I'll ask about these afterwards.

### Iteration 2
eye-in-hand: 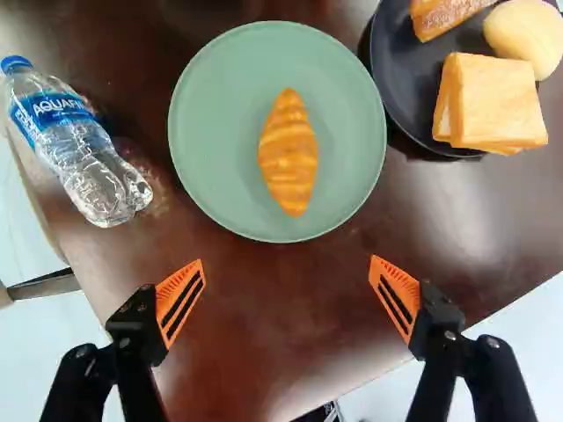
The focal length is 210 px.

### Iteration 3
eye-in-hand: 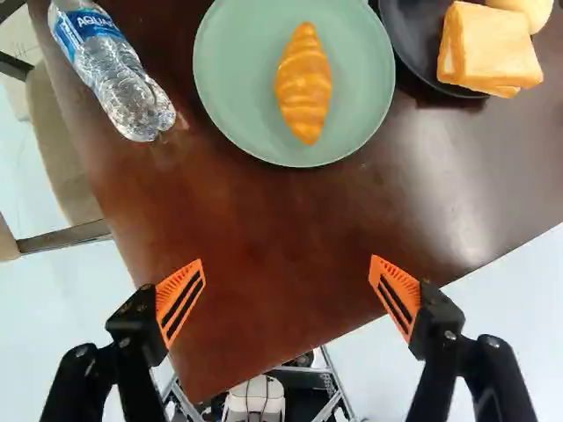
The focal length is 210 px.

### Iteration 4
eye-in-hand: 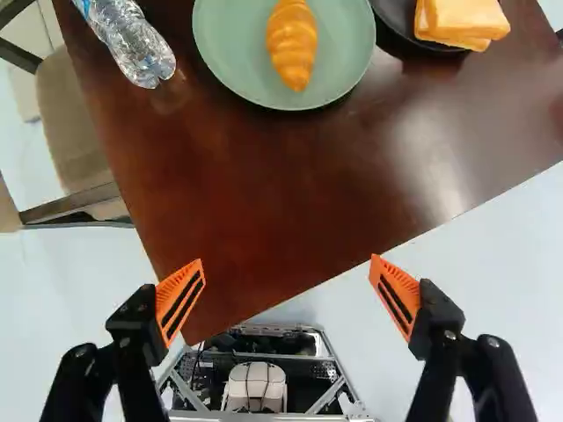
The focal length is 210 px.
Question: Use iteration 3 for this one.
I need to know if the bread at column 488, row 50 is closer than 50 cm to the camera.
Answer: yes

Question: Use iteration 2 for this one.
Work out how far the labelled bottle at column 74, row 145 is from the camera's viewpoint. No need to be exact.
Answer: 19 cm

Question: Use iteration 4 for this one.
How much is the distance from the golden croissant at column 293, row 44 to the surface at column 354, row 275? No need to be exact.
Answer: 96 cm

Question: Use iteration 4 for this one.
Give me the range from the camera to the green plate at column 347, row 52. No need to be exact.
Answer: 30 cm

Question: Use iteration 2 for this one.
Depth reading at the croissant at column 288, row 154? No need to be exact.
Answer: 22 cm

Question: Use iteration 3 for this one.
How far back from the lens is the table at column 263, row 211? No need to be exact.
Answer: 28 cm

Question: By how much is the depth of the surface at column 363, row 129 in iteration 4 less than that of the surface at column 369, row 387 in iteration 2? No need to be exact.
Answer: 79 cm

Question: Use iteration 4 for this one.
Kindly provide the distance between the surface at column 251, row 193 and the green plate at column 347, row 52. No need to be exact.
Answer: 25 cm

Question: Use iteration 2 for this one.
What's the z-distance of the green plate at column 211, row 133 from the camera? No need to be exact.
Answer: 25 cm

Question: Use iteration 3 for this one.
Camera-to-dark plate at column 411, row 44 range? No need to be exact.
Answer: 29 cm

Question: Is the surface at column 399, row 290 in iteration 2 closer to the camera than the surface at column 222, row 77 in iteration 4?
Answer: yes

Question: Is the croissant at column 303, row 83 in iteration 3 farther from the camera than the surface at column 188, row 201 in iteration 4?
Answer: no

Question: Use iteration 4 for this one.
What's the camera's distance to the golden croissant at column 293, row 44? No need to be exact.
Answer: 26 cm

